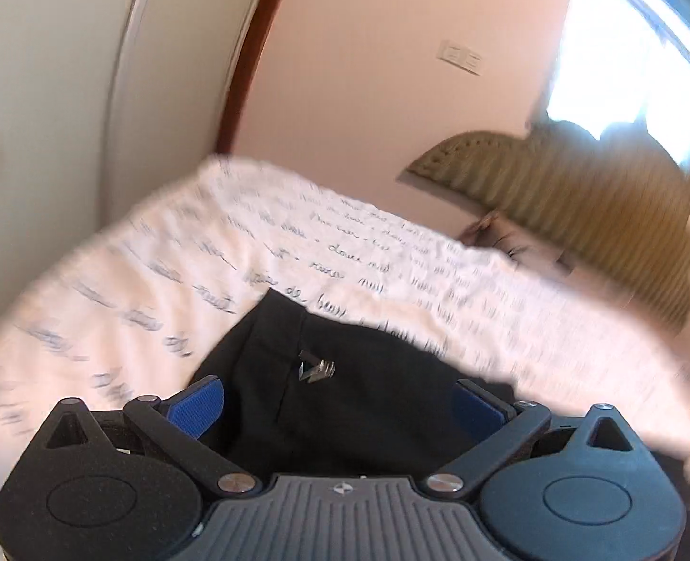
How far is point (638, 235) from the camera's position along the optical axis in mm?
1343

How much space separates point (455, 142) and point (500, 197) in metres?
0.306

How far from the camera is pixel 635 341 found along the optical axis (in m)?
0.738

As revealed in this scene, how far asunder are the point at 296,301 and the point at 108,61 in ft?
2.121

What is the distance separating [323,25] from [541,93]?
36.61 inches

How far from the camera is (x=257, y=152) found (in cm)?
144.8

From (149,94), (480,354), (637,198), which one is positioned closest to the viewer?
(480,354)

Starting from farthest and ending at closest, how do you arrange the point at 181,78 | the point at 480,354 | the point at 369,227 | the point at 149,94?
the point at 181,78
the point at 149,94
the point at 369,227
the point at 480,354

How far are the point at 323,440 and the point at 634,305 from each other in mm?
1983

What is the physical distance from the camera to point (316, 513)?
0.051m

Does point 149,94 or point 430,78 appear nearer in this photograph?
point 149,94

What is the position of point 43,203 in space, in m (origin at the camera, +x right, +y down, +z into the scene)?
(-0.570, -0.157, 0.481)

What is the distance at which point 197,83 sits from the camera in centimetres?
95.6

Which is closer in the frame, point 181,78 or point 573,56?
point 181,78

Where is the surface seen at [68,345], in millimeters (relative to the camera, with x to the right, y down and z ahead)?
(-204, 45, 201)

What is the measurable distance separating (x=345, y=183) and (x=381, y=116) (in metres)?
0.324

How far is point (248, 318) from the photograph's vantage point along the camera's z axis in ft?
1.010

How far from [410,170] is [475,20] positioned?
0.728 metres

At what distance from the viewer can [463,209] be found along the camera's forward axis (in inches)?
57.48

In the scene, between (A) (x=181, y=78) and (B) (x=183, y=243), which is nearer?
(B) (x=183, y=243)

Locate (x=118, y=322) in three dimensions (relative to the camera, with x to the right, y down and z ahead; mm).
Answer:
(-181, 32, 241)

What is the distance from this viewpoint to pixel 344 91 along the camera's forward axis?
4.237 ft

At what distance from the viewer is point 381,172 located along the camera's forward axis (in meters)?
1.439
